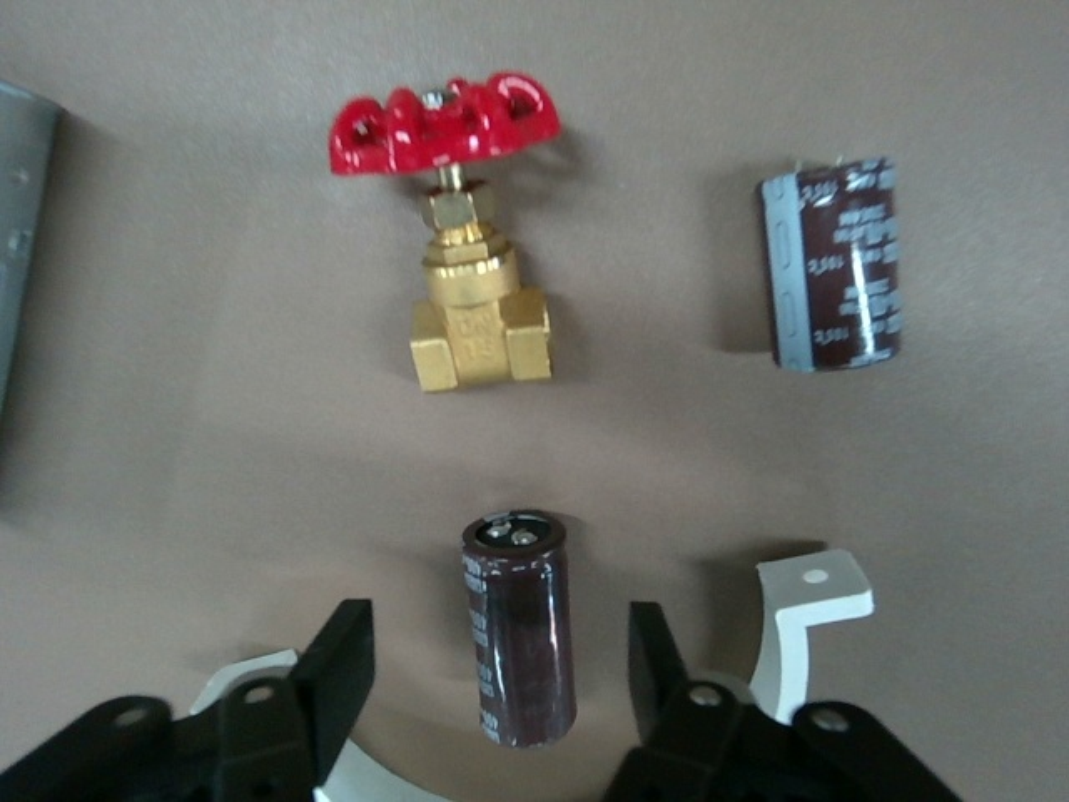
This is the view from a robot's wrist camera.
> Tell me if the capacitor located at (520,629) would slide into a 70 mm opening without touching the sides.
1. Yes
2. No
1. Yes
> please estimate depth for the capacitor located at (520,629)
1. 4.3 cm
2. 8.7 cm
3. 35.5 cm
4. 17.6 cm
4. 17.6 cm
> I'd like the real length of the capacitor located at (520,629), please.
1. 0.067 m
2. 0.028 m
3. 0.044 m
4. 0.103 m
1. 0.067 m
